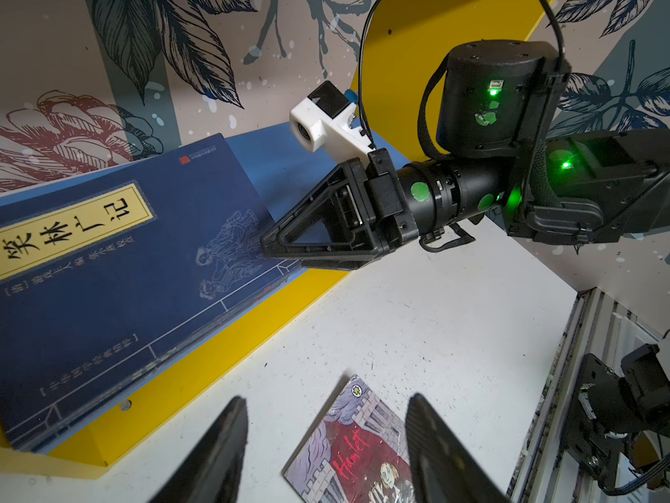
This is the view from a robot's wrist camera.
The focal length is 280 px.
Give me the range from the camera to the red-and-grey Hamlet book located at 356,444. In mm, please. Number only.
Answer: 333
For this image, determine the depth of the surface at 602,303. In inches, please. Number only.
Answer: 25.1
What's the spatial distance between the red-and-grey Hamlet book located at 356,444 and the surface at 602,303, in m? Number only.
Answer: 0.645
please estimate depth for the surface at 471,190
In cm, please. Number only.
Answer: 22.5
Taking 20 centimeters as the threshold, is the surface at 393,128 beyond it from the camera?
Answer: yes
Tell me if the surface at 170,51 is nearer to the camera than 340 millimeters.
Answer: no
